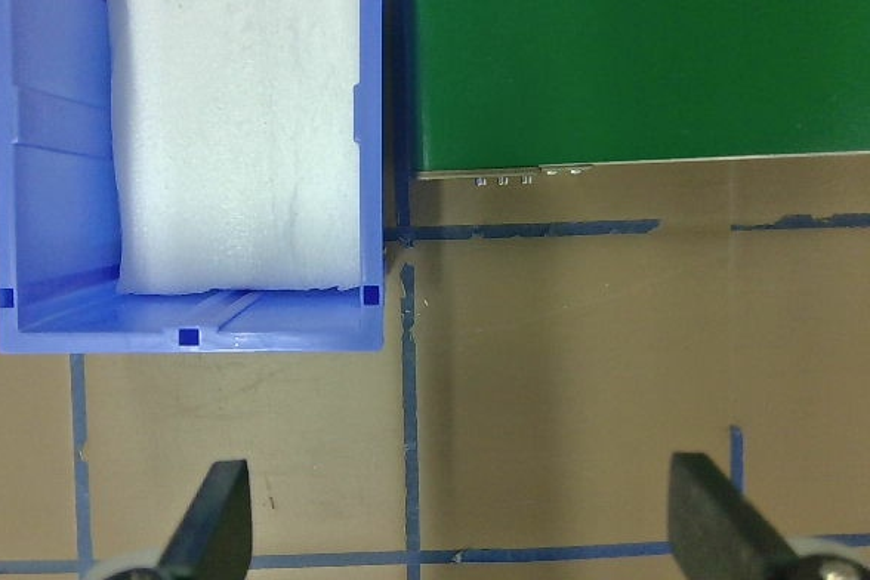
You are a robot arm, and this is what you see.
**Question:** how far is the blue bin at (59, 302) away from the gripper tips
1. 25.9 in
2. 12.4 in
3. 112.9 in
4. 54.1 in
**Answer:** 2. 12.4 in

